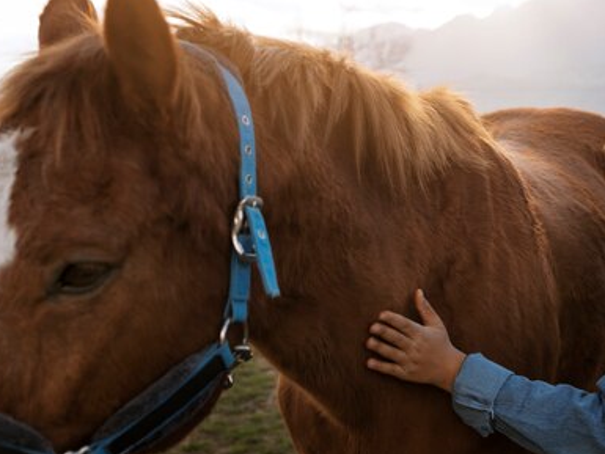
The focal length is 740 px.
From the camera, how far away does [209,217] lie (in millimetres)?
1656

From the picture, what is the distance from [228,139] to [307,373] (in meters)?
0.69

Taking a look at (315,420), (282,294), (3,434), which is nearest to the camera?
(3,434)

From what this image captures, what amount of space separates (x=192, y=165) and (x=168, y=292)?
279mm

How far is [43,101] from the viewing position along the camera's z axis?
161 centimetres

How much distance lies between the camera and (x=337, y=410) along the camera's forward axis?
6.91 ft

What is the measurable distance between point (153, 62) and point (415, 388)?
3.79 feet

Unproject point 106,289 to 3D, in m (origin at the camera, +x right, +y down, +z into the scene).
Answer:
(-0.40, 0.13, 1.56)

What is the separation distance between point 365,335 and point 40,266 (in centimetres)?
87

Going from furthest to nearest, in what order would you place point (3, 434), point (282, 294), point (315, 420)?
point (315, 420)
point (282, 294)
point (3, 434)

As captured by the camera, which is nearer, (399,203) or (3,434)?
(3,434)

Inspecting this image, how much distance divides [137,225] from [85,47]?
438mm

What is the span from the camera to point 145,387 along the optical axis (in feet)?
5.52

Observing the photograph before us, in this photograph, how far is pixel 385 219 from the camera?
6.64 feet

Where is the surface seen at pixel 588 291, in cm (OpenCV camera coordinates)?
(112, 26, 283)

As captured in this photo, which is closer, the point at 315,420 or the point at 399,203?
the point at 399,203

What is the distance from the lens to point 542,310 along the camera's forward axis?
2.38 m

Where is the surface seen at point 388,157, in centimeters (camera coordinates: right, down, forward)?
(24, -19, 201)

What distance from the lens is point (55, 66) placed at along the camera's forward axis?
166 cm

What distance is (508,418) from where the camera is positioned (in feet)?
6.30

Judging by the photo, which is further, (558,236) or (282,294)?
(558,236)

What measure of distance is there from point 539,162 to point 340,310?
184cm

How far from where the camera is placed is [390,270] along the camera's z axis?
2.00 metres
